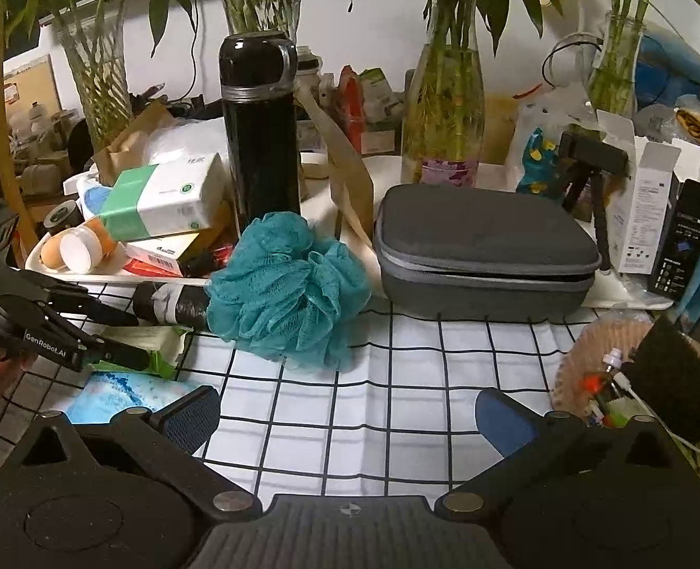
As seen in the photo, which lies farther from the camera: point [122, 260] or point [650, 167]?
Point [122, 260] is more distant.
Please tell me the depth of point [662, 184] as seen from the camera.
The depth is 31.6 centimetres.
Which has the larger depth value, point [93, 549] or point [534, 58]?
Point [534, 58] is the farther one.
What distance separates point [445, 114] from the camera?
Looks like 43.5 centimetres.
dist point [122, 260] to point [445, 114]?
Roughly 43.0 centimetres.
What's the spatial distance between point [650, 167] and point [344, 437]?
The distance is about 40.2 centimetres.
Say the depth of point [344, 437].
Roughly 27.7 centimetres.
I want to know how far point [662, 184] is from point [93, 549].
Estimated: 49.1 centimetres.
